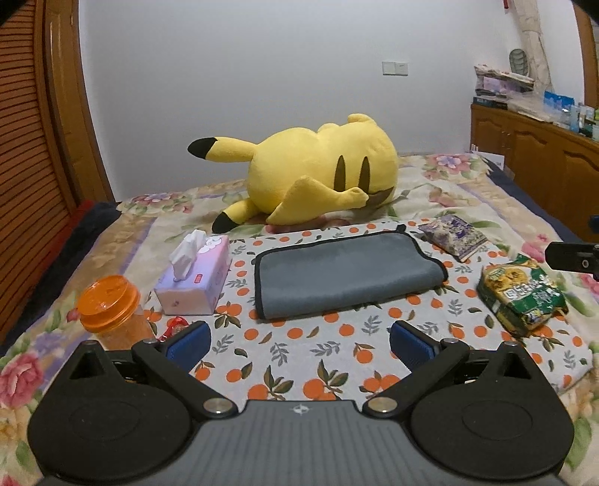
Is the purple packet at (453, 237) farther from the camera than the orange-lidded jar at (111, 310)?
yes
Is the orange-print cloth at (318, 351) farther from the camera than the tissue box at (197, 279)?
no
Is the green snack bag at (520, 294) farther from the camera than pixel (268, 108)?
no
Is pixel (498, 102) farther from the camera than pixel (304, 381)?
yes
